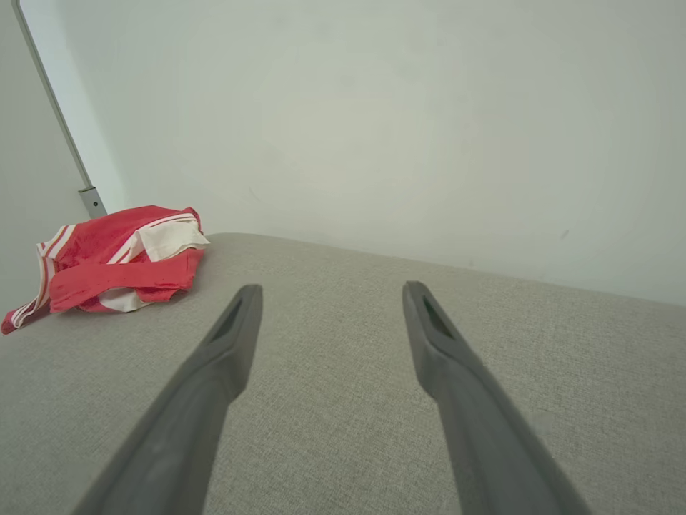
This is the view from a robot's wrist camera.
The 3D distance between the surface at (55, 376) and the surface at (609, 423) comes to 44.2 cm.
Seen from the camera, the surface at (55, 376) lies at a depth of 31.3 cm.
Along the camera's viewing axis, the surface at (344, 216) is 64.7 cm out.
